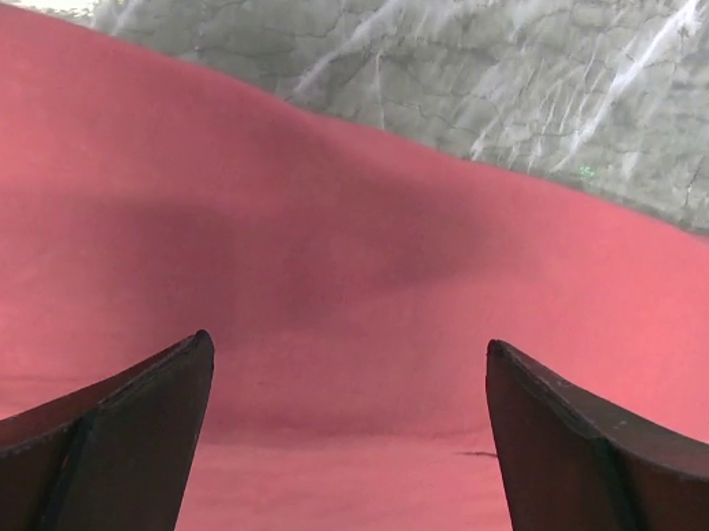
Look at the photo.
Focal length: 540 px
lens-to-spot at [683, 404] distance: 272mm
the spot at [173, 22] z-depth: 147mm
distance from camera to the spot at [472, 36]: 174mm
